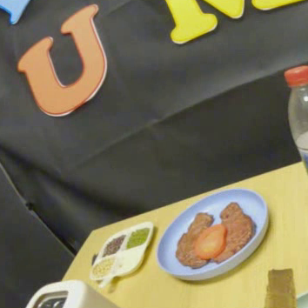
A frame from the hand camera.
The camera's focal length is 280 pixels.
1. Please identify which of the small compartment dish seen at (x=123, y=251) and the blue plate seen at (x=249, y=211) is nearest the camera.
The blue plate is nearer.
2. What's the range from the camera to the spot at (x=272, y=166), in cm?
67 centimetres or so.
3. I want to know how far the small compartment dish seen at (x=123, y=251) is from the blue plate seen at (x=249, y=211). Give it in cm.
About 28 centimetres.
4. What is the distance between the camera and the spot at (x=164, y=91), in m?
Estimated at 0.69 metres.
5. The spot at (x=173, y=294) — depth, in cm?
Estimated at 37 centimetres.
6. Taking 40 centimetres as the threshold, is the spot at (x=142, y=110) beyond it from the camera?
yes
